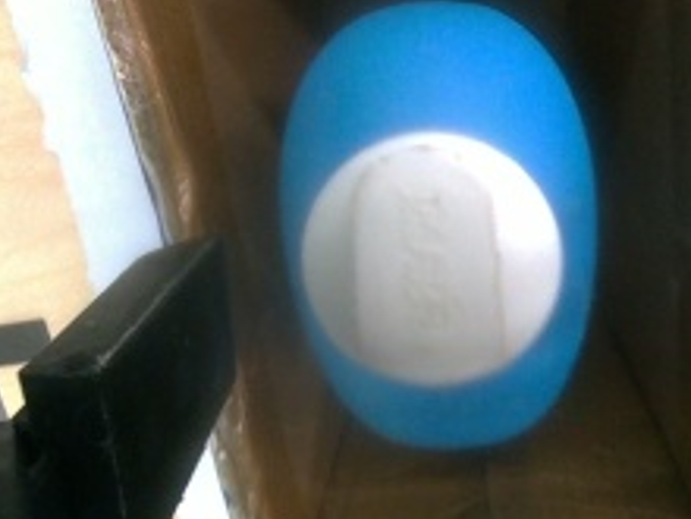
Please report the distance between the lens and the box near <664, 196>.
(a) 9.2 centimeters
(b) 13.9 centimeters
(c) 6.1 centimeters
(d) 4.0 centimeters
b
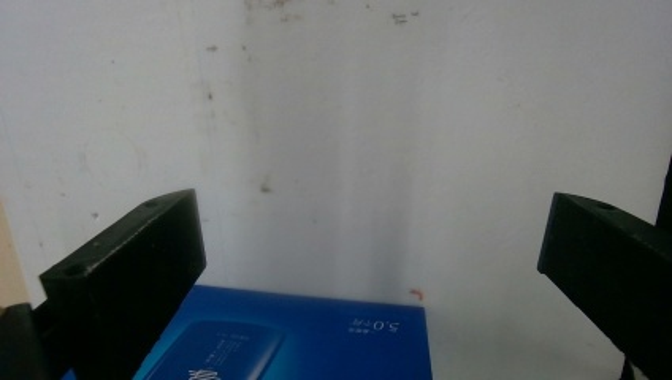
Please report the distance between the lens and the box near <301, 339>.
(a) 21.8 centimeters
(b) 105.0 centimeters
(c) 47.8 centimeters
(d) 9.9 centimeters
a
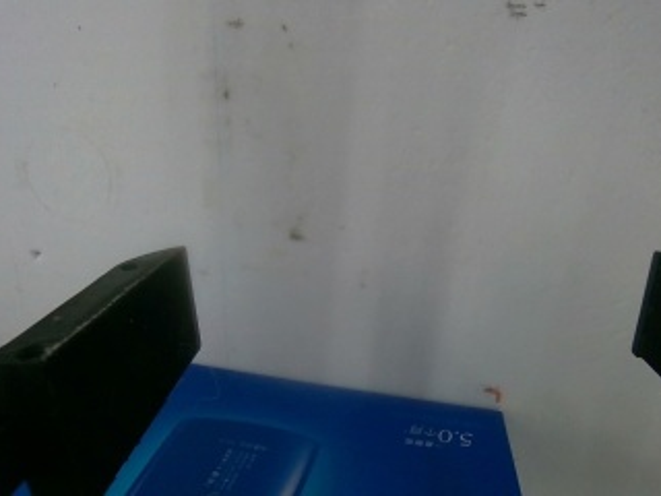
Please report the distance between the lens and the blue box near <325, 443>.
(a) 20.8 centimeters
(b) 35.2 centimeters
a
